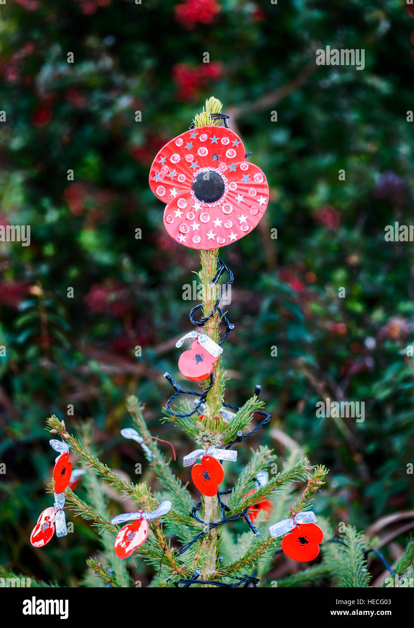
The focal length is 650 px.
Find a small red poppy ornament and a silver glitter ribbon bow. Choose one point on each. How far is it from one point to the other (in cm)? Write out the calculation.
Small red poppy ornament: pixel (208, 188), depth ≈ 69.9 cm
Silver glitter ribbon bow: pixel (143, 515), depth ≈ 60.8 cm
Offset in the image plane ≈ 32.8 cm
Depth offset = 69.9 − 60.8 = 9.1 cm
Straight-line distance = √(offset in the image plane² + depth offset²) = √(32.8² + 9.1²) = 34.0 cm
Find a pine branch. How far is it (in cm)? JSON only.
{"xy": [119, 484], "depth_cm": 65.0}
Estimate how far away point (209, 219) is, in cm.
69.7
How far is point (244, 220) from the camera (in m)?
0.698
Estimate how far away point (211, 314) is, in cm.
68.7
